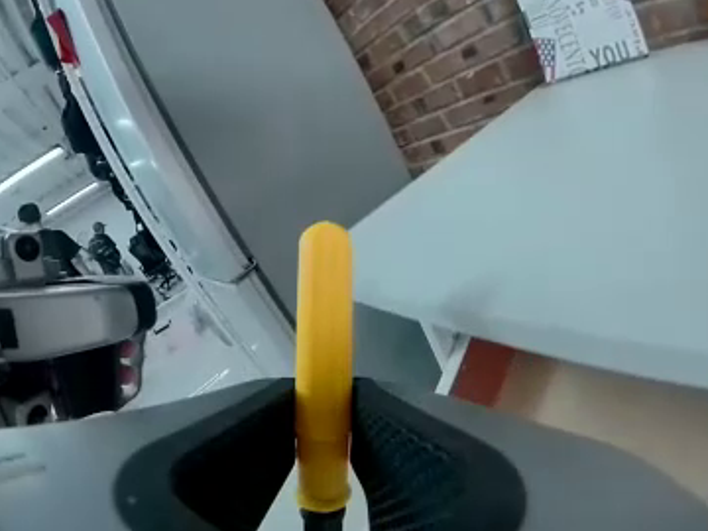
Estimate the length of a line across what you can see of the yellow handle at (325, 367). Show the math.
True size ≈ 2.0 cm
Opposite edges: (295, 367), (351, 367)
Size in pixels = 351 - 295 = 56 px
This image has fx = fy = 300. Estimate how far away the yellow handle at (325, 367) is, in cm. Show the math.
Depth = focal length × true size / size in pixels = 300 × 2.0 / 56 = 10.7 cm
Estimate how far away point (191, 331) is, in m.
2.45
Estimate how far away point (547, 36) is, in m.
0.36
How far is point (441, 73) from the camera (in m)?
0.62
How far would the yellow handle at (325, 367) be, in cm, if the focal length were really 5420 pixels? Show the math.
Depth = focal length × true size / size in pixels = 5420 × 2.0 / 56 = 193.6 cm
